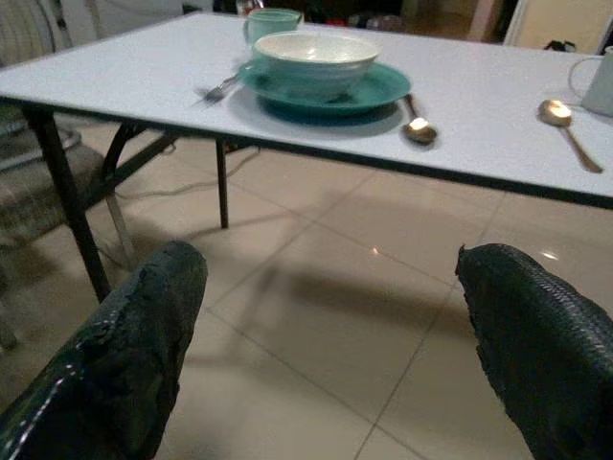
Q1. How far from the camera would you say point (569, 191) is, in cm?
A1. 38.0

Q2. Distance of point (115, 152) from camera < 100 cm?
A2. Yes.

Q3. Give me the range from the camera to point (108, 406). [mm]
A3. 60

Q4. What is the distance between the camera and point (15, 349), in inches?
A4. 38.4

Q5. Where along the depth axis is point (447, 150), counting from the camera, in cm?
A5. 42.9

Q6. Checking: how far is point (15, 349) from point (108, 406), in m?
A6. 1.187

